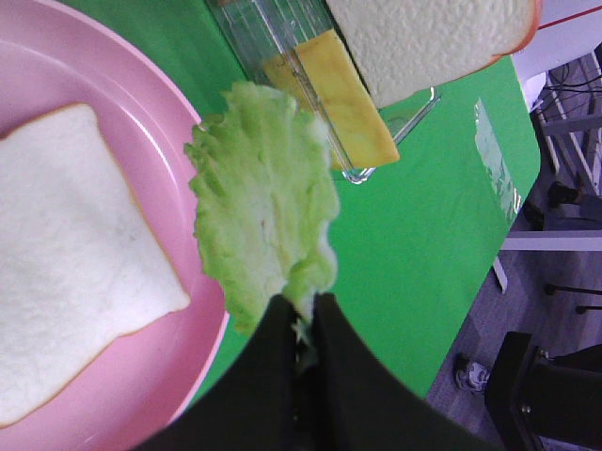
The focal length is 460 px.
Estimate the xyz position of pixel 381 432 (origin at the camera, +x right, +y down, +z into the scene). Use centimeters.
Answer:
(1.1, 3.0, 6.2)

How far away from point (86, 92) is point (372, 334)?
26.2 cm

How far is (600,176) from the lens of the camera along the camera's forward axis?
2.942 meters

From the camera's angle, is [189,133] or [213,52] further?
[213,52]

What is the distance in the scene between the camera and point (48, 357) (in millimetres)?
182

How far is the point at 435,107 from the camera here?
1.476 feet

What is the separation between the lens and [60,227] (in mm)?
187

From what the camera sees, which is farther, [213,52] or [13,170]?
[213,52]

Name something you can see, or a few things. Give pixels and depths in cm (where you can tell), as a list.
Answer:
- bread (66, 254): 18.8 cm
- lettuce (266, 196)

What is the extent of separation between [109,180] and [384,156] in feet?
0.469

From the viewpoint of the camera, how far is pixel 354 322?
0.350 meters

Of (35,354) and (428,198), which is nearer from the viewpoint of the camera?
(35,354)

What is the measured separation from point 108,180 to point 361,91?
13.2 cm

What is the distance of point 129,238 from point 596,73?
126.30 inches

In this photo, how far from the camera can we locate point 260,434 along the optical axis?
6.2cm

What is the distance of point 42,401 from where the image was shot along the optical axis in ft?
0.595

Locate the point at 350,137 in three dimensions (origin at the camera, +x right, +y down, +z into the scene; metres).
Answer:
(0.029, -0.039, 0.267)

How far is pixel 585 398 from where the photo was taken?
1.382ft
